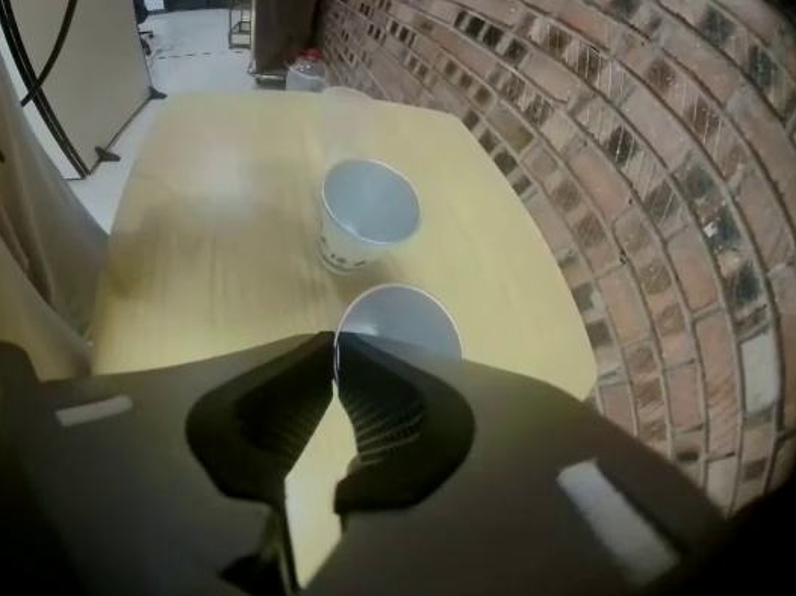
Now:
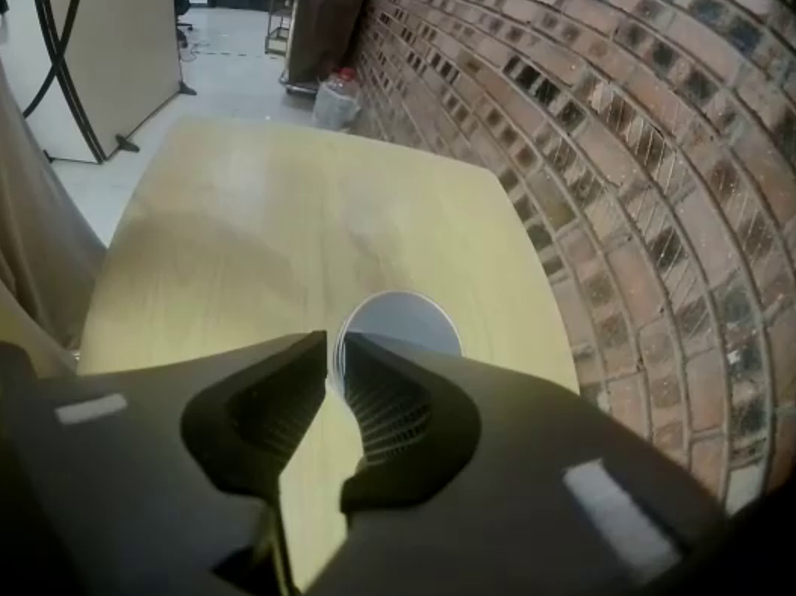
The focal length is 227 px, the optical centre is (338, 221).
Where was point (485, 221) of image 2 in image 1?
[451, 152]
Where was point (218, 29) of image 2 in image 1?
[179, 32]
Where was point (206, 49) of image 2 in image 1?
[170, 53]
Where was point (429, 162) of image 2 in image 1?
[394, 110]
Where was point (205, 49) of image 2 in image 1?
[169, 53]
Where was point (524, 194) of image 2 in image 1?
[486, 129]
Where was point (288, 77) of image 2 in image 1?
[256, 67]
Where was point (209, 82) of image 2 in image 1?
[178, 84]
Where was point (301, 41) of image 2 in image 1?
[265, 30]
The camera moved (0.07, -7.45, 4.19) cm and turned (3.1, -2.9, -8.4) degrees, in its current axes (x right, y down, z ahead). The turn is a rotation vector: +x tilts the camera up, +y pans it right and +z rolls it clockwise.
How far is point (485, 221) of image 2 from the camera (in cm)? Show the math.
In image 1: (451, 152)
Lens distortion: too large to triangulate
Estimated depth ≈ 34.1 cm
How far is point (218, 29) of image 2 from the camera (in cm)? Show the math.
In image 1: (179, 32)
Lens distortion: too large to triangulate
Estimated depth ≈ 232.5 cm
